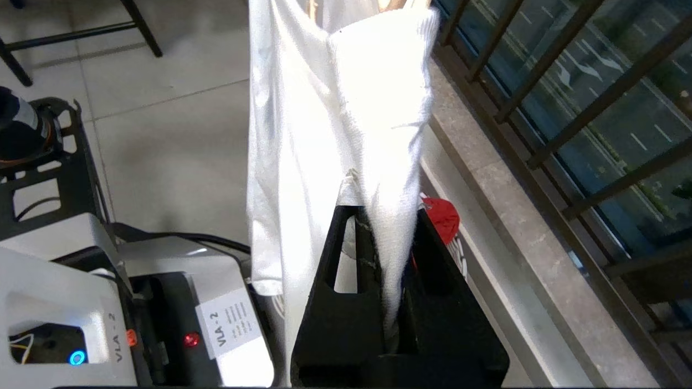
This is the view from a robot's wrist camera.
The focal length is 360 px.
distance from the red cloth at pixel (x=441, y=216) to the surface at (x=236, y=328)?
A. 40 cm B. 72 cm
A
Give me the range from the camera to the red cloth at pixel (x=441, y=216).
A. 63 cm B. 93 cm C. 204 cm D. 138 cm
A
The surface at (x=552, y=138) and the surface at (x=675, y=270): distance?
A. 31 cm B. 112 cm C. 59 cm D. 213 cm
A
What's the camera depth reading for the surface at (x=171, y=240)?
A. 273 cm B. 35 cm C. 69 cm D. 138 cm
C
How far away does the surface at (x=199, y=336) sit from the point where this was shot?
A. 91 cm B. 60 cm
B
